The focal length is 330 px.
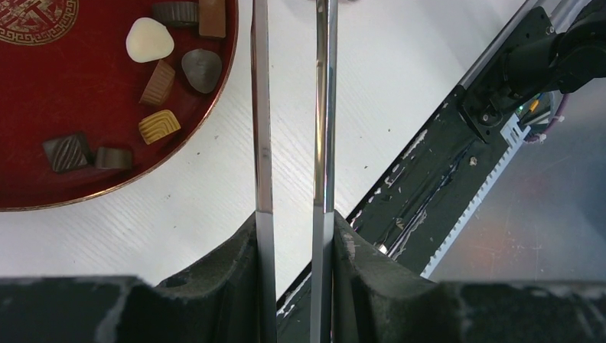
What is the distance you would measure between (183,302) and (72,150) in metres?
0.245

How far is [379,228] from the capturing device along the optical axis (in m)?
0.363

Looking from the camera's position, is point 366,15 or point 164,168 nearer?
point 164,168

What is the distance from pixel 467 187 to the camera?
409mm

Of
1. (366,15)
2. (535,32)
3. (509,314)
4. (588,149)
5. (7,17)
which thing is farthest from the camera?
(588,149)

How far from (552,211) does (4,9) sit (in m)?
0.645

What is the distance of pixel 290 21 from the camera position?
0.314 m

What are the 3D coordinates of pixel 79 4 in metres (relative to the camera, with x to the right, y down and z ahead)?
(-0.168, -0.125, 0.245)

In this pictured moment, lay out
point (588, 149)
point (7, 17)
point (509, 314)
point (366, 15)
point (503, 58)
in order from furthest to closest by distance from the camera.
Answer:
1. point (588, 149)
2. point (503, 58)
3. point (366, 15)
4. point (7, 17)
5. point (509, 314)

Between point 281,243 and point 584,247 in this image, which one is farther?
point 584,247

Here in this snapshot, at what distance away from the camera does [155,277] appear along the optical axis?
0.277 metres

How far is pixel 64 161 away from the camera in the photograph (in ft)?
0.762

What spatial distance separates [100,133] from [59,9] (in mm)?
94

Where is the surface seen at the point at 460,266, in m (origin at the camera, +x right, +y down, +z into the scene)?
(0.196, 0.119, 0.410)

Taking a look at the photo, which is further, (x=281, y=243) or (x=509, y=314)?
(x=281, y=243)

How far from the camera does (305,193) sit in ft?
1.076

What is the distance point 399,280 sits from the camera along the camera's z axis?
7.2cm

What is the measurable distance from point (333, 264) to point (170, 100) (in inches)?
8.85

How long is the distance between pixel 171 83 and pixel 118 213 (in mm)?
113

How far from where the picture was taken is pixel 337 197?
0.342 m

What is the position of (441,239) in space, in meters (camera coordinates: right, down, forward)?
(0.165, 0.081, 0.394)

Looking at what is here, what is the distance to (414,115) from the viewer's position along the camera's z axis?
376mm

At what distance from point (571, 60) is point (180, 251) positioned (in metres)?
0.418
